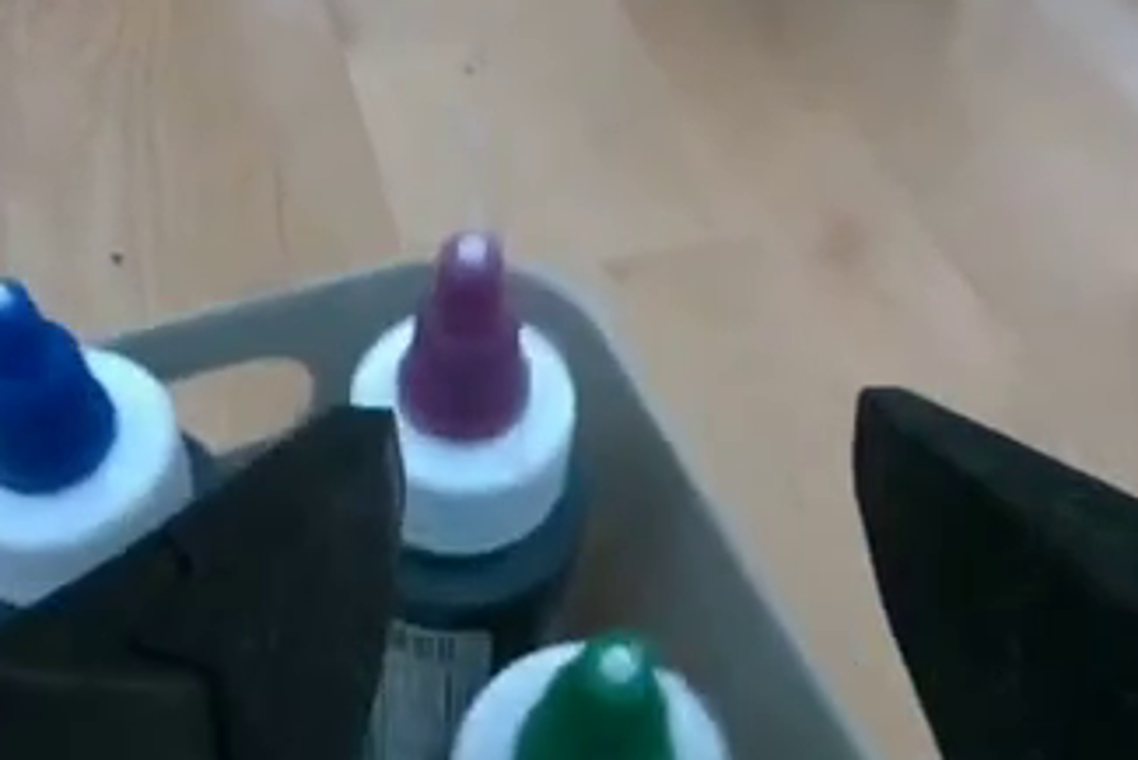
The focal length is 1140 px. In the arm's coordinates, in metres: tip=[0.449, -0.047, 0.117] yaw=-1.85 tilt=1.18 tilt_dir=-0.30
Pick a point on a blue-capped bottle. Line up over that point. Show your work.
Blue-capped bottle: at (64, 474)
Spot straight below the gripper: below the picture
Offset right in the picture ~ -0.060 m
Offset up in the picture ~ 0.005 m
Picture right, in the arm's axes = (cos(yaw), sin(yaw)) = (cos(-1.85), sin(-1.85)) = (-0.276, -0.961)
Picture up, in the arm's axes = (-sin(yaw), cos(yaw)) = (0.961, -0.276)
Move = offset right * picture right + offset up * picture up = -0.060 * (-0.276, -0.961) + 0.005 * (0.961, -0.276) = (0.021, 0.056) m
Target = tip + move = (0.449, -0.047) + (0.021, 0.056) = (0.470, 0.009) m
Distance to move = sqrt(0.021**2 + 0.056**2) = 0.060 m
Lined up before the move (within 0.02 m)? 0.060 >= 0.02, so no
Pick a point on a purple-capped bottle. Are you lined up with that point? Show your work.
Purple-capped bottle: at (467, 372)
Spot straight below the gripper: below the picture
Offset right in the picture ~ -0.016 m
Offset up in the picture ~ 0.014 m
Picture right, in the arm's axes = (cos(yaw), sin(yaw)) = (cos(-1.85), sin(-1.85)) = (-0.276, -0.961)
Picture up, in the arm's axes = (-sin(yaw), cos(yaw)) = (0.961, -0.276)
Move = offset right * picture right + offset up * picture up = -0.016 * (-0.276, -0.961) + 0.014 * (0.961, -0.276) = (0.018, 0.012) m
Target = tip + move = (0.449, -0.047) + (0.018, 0.012) = (0.467, -0.035) m
Distance to move = sqrt(0.018**2 + 0.012**2) = 0.022 m
Lined up (within 0.02 m)? 0.022 >= 0.02, so no
